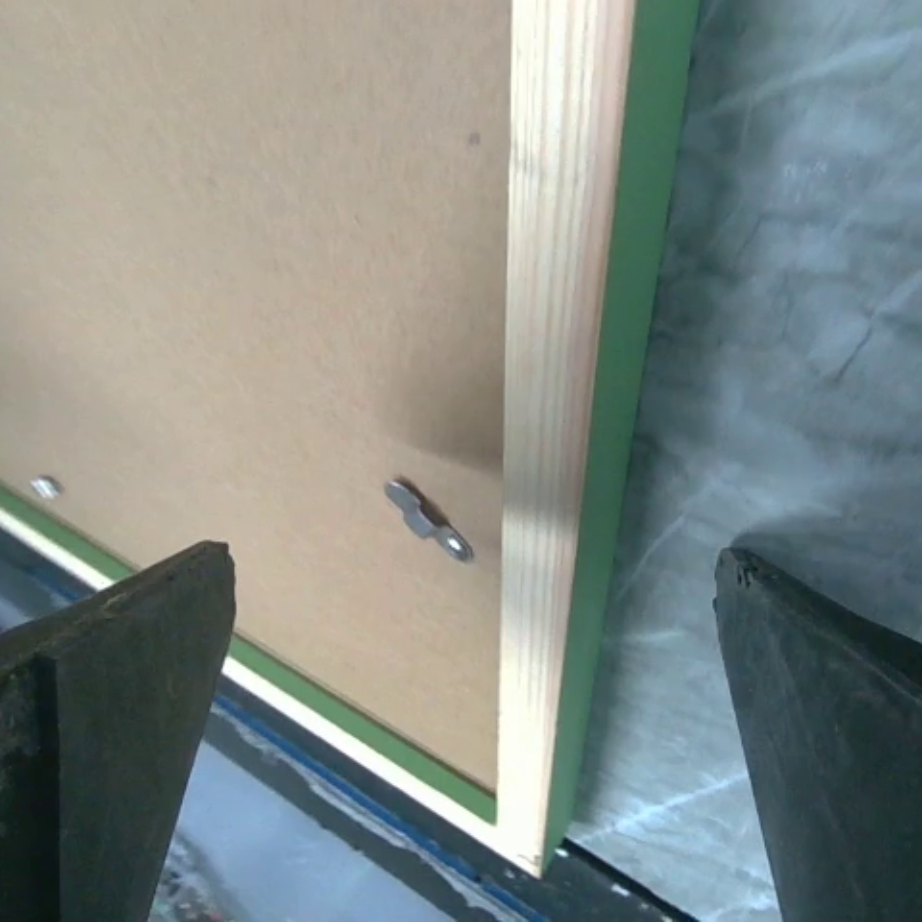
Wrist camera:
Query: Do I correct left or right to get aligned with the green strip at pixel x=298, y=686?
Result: left
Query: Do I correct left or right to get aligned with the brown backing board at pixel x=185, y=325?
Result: left
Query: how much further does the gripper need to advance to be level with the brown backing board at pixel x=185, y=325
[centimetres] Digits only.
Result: 6.1
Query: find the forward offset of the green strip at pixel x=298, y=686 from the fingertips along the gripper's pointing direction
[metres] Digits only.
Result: 0.035
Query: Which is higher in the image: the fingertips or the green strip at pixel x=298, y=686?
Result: the fingertips
